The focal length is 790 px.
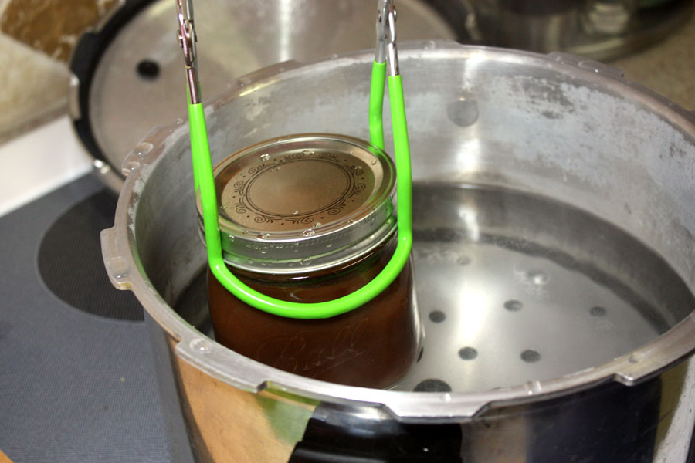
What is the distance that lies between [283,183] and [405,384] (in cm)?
15

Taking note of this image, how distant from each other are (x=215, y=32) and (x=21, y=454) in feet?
1.55

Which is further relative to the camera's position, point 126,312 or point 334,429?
point 126,312

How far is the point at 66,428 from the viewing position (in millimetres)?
578

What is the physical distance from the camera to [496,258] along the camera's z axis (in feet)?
1.88

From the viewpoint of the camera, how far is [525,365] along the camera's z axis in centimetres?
49

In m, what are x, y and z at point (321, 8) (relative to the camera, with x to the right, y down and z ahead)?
(-0.03, -0.24, 0.86)

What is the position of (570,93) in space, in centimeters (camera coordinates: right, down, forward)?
(15, -9, 52)

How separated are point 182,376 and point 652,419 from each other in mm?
212

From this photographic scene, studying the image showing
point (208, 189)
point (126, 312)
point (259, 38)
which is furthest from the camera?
point (259, 38)

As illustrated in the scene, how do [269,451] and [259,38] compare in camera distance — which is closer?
[269,451]

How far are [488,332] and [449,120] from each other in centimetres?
16

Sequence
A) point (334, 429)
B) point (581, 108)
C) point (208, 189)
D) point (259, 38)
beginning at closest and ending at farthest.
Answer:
point (334, 429)
point (208, 189)
point (581, 108)
point (259, 38)

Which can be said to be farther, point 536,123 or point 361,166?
point 536,123

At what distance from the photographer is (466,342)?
51 centimetres

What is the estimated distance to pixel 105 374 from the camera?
2.04 ft

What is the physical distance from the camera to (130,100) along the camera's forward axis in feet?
2.57

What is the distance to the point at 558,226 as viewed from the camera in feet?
1.88

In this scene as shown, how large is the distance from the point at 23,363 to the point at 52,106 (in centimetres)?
35

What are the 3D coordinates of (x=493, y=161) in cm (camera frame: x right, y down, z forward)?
(11, -5, 59)

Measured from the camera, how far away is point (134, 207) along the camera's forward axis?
419 millimetres

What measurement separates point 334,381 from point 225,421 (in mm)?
76

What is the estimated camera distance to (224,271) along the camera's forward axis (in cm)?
39
